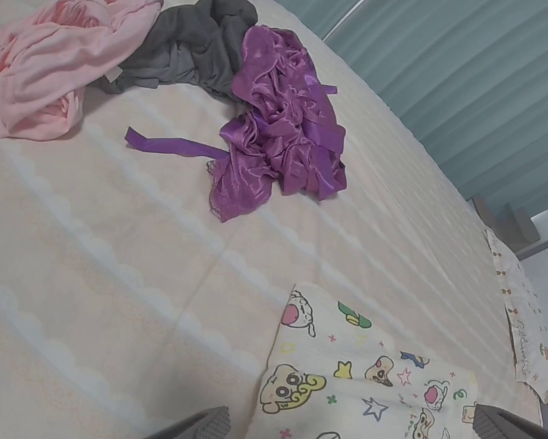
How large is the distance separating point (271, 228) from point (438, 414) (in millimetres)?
293

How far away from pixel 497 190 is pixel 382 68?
3.307 ft

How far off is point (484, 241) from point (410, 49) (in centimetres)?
101.1

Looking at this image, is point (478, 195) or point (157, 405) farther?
point (478, 195)

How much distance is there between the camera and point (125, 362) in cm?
16.0

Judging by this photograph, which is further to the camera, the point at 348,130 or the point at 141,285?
the point at 348,130

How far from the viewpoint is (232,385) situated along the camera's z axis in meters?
0.18

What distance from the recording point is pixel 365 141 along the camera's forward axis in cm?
63.0

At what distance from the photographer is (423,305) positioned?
37.8 cm

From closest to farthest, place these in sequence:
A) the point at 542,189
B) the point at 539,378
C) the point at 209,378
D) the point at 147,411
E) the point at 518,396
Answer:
1. the point at 147,411
2. the point at 209,378
3. the point at 518,396
4. the point at 539,378
5. the point at 542,189

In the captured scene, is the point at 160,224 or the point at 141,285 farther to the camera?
the point at 160,224

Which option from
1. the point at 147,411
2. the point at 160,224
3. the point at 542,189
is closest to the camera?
the point at 147,411

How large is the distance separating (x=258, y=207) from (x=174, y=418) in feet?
0.73

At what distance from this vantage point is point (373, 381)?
0.20 m

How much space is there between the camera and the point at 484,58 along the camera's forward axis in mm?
955

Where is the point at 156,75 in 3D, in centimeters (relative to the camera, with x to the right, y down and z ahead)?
(-15.7, -18.8, 33.0)

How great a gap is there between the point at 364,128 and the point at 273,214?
1.644ft

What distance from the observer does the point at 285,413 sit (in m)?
0.15

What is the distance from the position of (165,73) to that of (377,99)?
0.94m

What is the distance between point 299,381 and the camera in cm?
17.1

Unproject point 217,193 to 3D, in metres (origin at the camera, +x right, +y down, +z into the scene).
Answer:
(-0.058, -0.027, 0.277)

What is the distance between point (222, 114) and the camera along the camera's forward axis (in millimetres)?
375

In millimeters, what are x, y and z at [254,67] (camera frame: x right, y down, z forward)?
(-34, -200, 340)
